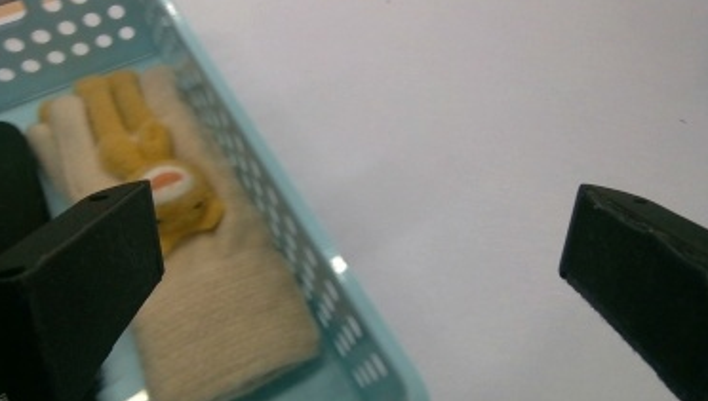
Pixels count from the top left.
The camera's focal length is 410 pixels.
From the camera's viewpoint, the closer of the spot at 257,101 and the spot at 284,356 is the spot at 284,356.
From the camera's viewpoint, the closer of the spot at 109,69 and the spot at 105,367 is the spot at 105,367.
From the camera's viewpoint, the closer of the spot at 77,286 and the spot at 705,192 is the spot at 77,286.
